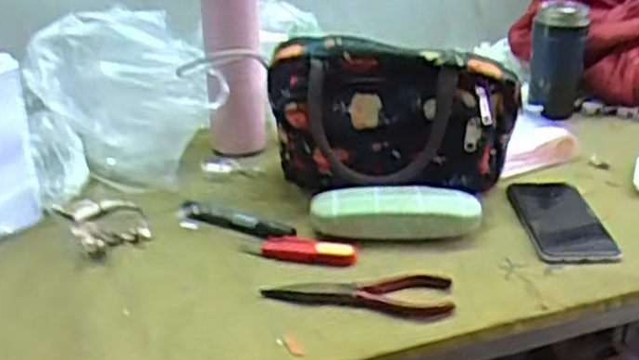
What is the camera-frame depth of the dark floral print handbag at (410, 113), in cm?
74.1
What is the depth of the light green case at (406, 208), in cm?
70.1
